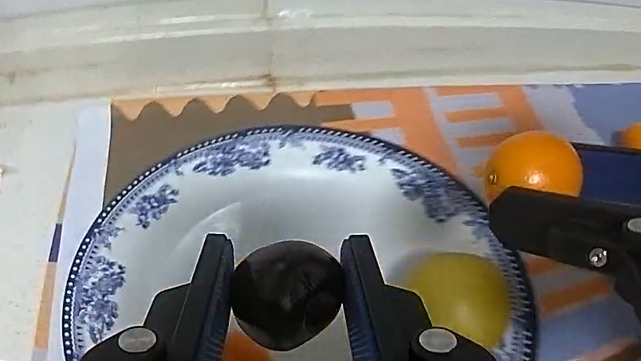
Is the small dark fruit at (289,289) too wide for fingers limited to a 5 cm opening? Answer: no
Which vertical direction in the frame gets the orange at (537,160) over to the small dark fruit at (289,289)? Answer: down
With the orange at (537,160) as the goal, is the required motion of the small dark fruit at (289,289) to the left or to the right in the image? Answer: right
